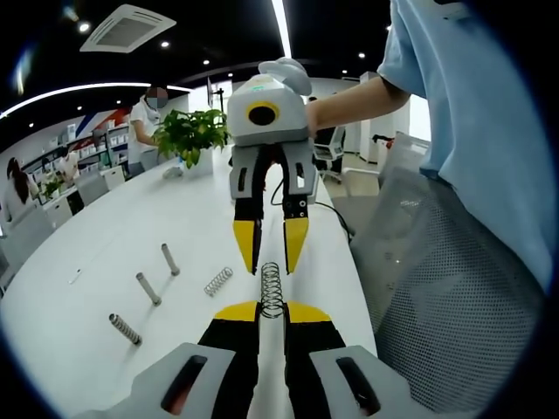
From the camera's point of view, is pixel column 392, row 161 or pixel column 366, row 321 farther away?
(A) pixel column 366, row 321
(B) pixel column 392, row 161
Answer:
B
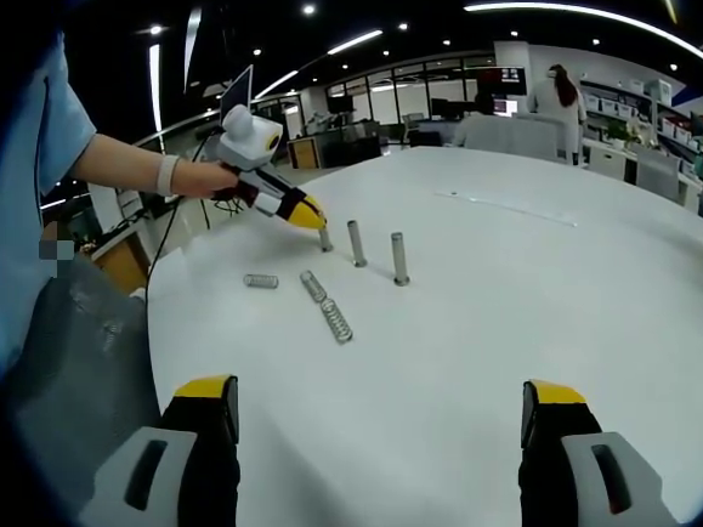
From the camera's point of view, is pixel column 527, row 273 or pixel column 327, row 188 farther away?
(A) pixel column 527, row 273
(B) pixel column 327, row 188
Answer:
B
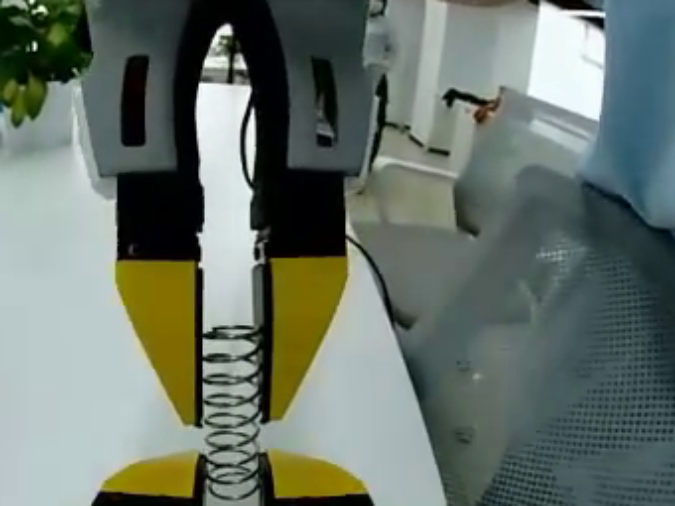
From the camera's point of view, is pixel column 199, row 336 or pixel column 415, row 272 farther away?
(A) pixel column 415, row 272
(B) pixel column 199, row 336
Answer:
A
